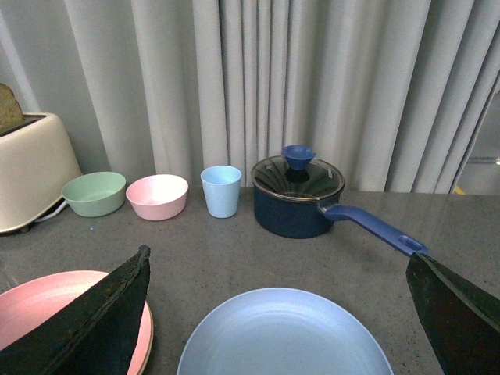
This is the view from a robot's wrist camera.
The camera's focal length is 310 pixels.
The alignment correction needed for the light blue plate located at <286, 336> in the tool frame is 3.5 cm right and 27.1 cm down.
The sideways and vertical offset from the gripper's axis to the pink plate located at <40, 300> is 28.7 cm left and 26.0 cm down.
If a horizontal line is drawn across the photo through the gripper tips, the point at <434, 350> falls below it.
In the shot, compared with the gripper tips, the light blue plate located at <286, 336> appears lower.
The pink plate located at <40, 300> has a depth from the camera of 40.8 cm.
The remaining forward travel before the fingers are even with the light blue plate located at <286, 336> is 16.2 cm.
